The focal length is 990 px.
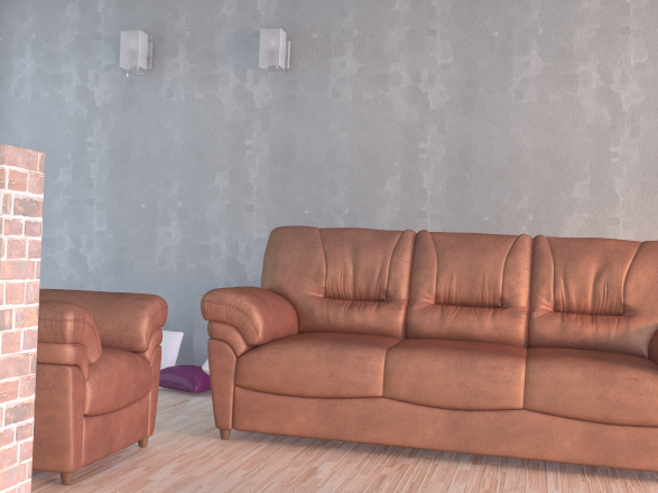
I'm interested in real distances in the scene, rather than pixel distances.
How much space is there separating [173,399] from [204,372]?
0.34 m

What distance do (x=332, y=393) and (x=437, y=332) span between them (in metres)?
0.73

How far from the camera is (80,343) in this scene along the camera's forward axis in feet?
10.8

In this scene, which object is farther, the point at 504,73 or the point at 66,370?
the point at 504,73

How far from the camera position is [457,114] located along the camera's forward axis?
19.0 feet

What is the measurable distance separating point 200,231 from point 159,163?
0.50m

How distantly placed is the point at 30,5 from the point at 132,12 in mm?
714

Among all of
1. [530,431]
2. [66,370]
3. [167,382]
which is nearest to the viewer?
[66,370]

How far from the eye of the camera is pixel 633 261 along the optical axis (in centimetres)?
464

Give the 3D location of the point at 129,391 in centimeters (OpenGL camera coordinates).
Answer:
(-75, -54, -368)

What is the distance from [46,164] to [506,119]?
2880 millimetres

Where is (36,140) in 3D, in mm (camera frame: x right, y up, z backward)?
(-1888, 685, -6326)

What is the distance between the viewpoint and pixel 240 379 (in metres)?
4.21

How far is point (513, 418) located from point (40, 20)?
409 cm

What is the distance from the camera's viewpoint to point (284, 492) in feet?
11.1

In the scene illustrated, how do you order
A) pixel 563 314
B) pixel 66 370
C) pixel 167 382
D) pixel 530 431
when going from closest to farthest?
pixel 66 370 → pixel 530 431 → pixel 563 314 → pixel 167 382

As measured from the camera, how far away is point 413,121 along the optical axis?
585 centimetres

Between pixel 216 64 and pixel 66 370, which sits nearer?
pixel 66 370

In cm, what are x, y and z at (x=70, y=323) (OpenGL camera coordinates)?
(-85, -25, -320)

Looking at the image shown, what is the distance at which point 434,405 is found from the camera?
4.05 m

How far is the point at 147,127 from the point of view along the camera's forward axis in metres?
6.17

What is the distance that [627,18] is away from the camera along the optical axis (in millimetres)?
5620

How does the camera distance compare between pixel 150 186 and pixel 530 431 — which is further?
pixel 150 186
